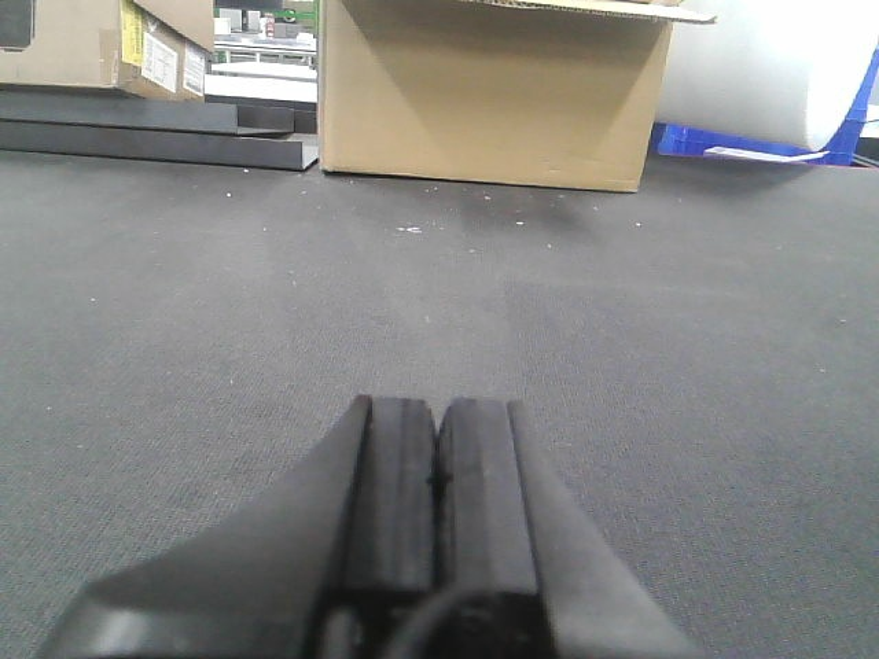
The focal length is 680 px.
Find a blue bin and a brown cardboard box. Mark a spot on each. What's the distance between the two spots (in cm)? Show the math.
Blue bin: pixel (679, 140), depth ≈ 129.5 cm
Brown cardboard box: pixel (536, 92), depth ≈ 88.1 cm
Gap across the image ≈ 33.9 cm
Depth gap = 129.5 - 88.1 = 41.4 cm
Straight-line distance = √(gap across the image² + depth gap²) = √(33.9² + 41.4²) = 53.5 cm
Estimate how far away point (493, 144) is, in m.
0.901
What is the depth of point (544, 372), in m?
0.441
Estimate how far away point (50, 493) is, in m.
0.302
